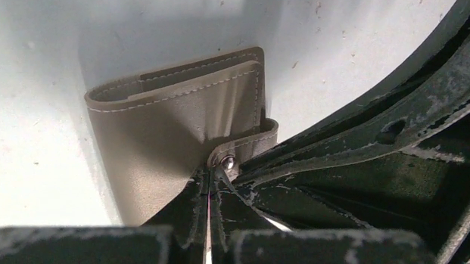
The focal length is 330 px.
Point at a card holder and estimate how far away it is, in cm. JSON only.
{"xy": [170, 125], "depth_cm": 12.9}
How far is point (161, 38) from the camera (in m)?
0.129
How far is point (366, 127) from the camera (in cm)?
10.3
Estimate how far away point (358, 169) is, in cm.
11.1
